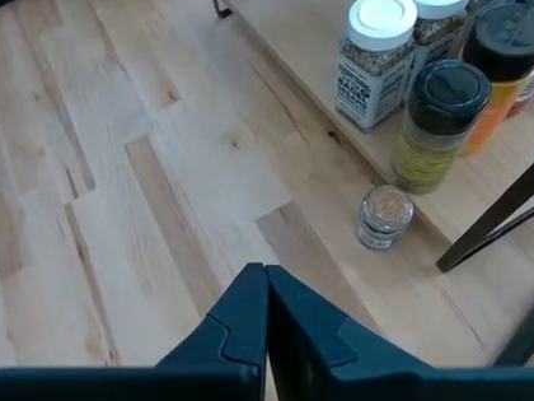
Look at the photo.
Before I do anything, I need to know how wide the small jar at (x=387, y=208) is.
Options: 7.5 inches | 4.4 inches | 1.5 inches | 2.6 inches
1.5 inches

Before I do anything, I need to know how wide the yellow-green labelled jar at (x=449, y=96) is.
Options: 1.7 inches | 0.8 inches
1.7 inches

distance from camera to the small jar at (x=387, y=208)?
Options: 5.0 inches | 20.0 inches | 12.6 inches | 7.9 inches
12.6 inches

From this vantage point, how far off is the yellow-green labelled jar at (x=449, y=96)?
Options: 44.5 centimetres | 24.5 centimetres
24.5 centimetres

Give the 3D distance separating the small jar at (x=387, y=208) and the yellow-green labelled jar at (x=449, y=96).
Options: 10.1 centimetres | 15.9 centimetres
10.1 centimetres

